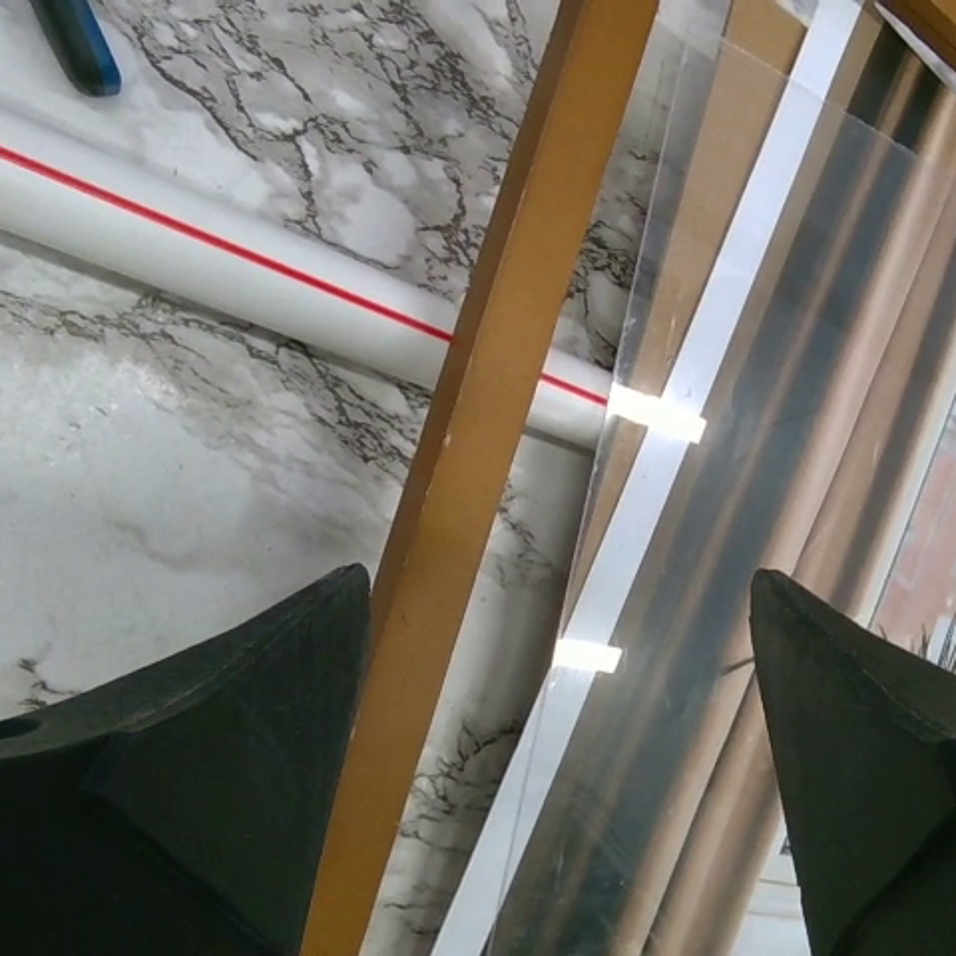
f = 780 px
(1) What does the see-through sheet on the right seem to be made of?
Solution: Clear plastic
(2) How far forward must the end effector still travel before its fingertips come level with the rail located at (528, 259)? Use centimeters. Just the number.
Solution: 9
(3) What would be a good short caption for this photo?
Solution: Gripper above strips and tubes on a marbled surface
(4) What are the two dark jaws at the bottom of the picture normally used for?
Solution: Gripping and picking up objects
